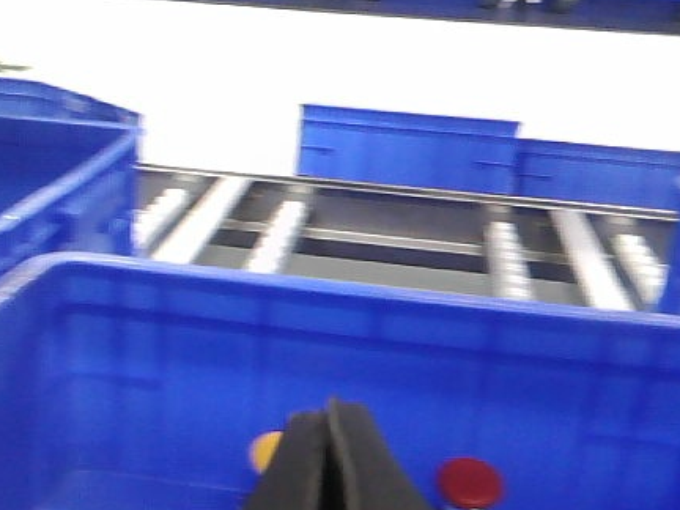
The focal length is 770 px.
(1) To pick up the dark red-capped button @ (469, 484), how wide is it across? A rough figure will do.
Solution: About 3 cm.
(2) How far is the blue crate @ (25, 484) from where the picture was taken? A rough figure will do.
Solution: The camera is 45 cm from the blue crate @ (25, 484).
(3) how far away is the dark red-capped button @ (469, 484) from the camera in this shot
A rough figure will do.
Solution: 41 cm.
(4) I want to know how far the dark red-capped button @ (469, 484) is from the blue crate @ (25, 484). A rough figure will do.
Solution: Approximately 25 cm.
